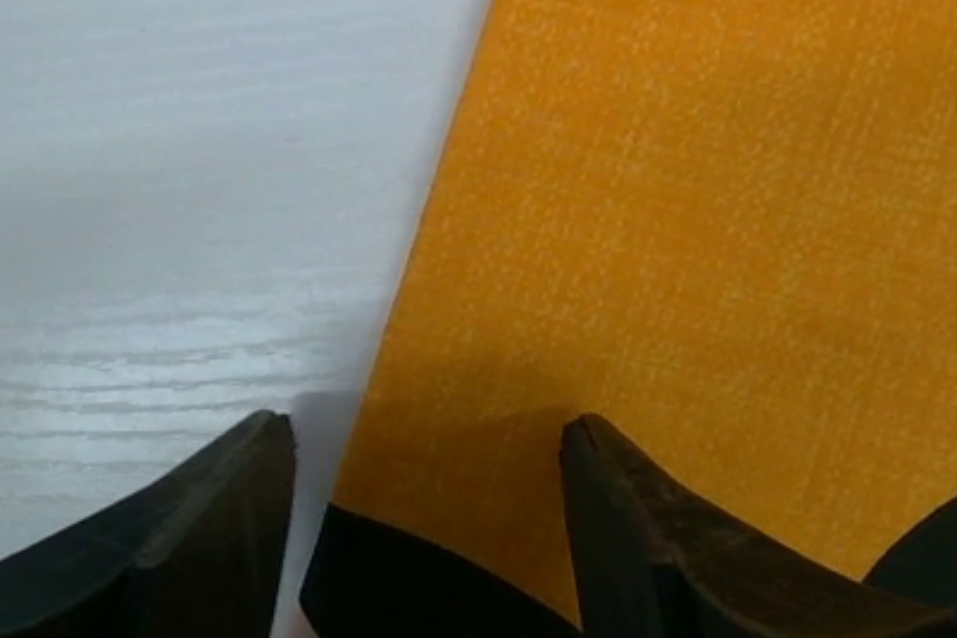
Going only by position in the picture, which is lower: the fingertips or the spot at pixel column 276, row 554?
In the picture, the spot at pixel column 276, row 554 appears lower than the fingertips.
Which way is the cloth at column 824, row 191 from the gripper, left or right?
Relative to the gripper, the cloth at column 824, row 191 is on the right.
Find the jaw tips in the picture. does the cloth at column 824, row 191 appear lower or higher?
The cloth at column 824, row 191 is higher in the picture.
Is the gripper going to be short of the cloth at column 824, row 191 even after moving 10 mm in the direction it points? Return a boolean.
true
